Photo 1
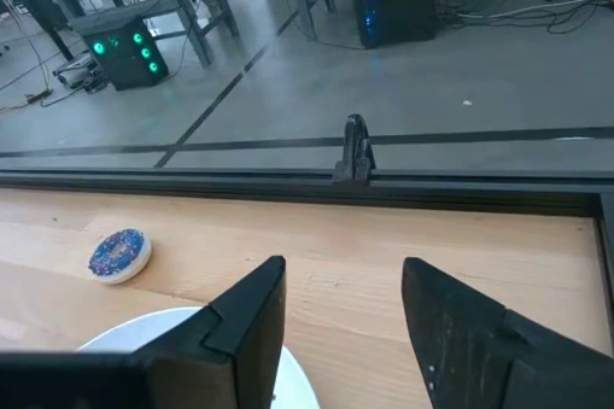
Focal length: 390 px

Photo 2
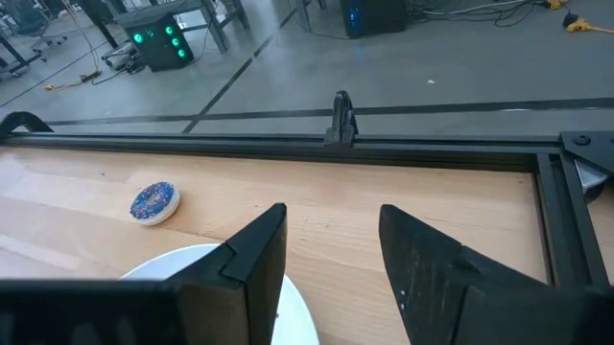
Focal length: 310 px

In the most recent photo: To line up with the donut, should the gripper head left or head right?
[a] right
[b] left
[b]
